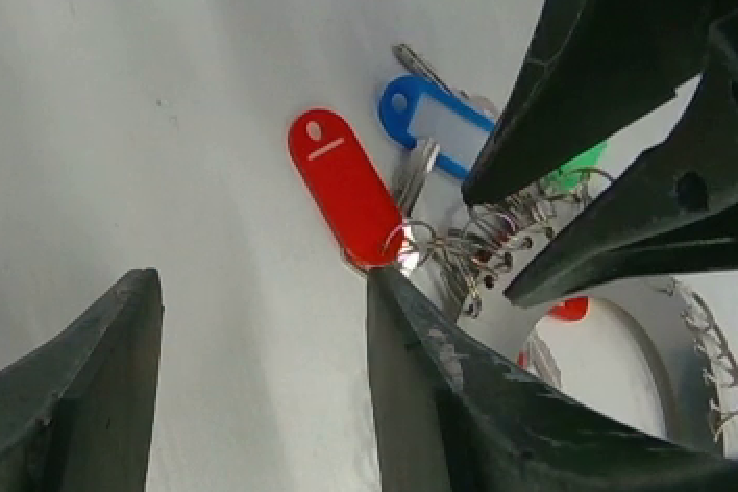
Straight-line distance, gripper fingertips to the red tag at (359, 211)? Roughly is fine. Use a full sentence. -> From the fingertips, the distance to the red tag at (359, 211) comes to 3 inches.
